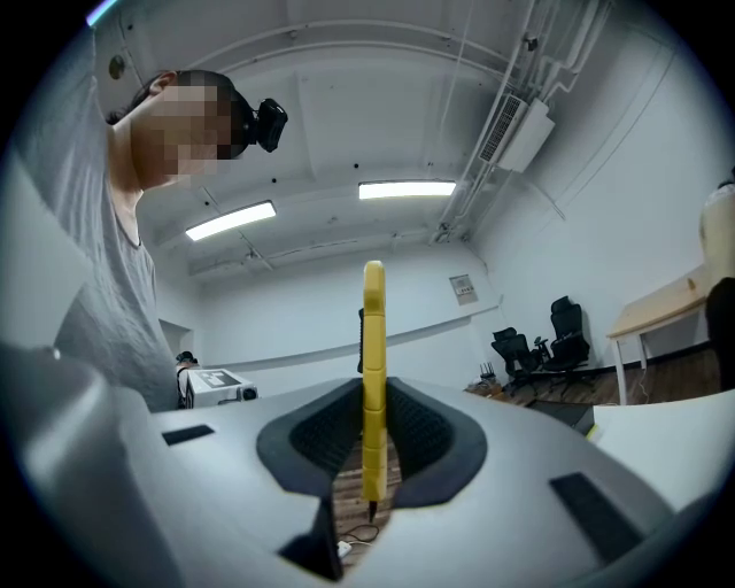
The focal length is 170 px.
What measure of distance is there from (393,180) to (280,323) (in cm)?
259.1

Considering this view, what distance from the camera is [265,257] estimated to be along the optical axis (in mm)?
2532

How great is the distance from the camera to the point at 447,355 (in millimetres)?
2612

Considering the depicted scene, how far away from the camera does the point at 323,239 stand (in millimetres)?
2669

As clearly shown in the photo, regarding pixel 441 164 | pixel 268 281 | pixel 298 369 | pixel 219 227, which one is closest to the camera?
pixel 219 227

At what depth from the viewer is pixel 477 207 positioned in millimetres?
2736

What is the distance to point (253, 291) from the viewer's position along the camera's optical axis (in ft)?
9.012

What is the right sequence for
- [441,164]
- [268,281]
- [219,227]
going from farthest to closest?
1. [268,281]
2. [441,164]
3. [219,227]

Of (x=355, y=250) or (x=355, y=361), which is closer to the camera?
(x=355, y=361)

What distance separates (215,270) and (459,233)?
15.587 feet

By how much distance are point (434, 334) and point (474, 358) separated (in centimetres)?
84.2

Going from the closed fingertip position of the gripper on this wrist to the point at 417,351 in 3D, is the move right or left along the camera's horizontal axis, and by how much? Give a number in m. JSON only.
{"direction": "right", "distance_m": 0.711}

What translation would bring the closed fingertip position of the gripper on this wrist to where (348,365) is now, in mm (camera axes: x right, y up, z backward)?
(-367, -1093, -2408)

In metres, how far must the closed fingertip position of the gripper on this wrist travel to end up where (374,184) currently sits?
1.928

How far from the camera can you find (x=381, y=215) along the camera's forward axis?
2.702 m

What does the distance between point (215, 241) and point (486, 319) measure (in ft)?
15.959

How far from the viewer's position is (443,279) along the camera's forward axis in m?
3.012

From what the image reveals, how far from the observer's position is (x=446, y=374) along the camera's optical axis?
249.4 cm

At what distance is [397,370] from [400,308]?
3.210ft

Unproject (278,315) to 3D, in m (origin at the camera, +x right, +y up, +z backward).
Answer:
(-1.558, -0.403, -2.640)

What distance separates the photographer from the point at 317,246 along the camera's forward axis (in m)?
2.619

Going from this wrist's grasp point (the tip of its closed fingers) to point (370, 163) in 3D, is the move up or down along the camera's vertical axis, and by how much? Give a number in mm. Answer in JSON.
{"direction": "up", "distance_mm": 1682}

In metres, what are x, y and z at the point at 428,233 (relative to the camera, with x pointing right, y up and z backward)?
(1.054, 1.080, -3.106)

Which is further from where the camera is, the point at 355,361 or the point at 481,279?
the point at 481,279

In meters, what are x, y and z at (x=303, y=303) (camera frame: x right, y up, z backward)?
(-1.137, -0.212, -2.728)

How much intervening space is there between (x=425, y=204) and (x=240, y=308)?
12.006 feet
